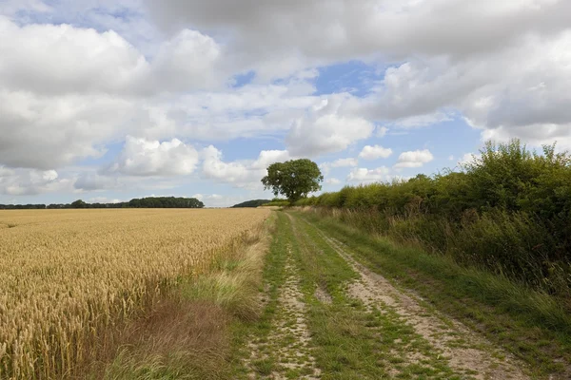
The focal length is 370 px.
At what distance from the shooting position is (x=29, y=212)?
2539 inches

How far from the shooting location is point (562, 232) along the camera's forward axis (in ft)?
26.5

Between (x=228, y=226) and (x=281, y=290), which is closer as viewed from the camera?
(x=281, y=290)

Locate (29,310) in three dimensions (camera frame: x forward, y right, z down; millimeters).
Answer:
(4922, -3421, 1606)

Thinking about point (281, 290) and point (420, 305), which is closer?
point (420, 305)

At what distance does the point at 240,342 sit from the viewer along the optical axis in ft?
21.0

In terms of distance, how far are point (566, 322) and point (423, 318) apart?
2.31 metres

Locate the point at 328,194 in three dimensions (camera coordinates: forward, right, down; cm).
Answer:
(5397, 633, 63)

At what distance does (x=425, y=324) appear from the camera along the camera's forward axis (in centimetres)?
703

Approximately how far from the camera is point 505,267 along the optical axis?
8.91m

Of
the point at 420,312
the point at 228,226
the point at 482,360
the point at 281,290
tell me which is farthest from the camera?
the point at 228,226

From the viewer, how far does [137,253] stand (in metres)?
10.6

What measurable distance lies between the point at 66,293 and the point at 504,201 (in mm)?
10762

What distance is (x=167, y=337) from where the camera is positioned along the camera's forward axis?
5.15 m

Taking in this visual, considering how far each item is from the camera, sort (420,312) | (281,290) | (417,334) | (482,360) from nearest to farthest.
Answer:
1. (482,360)
2. (417,334)
3. (420,312)
4. (281,290)

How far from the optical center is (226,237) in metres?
15.6

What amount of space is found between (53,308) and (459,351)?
600 centimetres

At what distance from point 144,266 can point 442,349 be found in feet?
19.6

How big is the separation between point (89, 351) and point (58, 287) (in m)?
2.45

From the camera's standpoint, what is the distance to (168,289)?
741 centimetres

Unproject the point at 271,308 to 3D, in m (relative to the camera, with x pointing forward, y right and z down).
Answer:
(8.53, -0.32, 2.74)

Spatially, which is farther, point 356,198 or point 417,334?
point 356,198

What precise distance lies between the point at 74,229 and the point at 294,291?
19.7 m
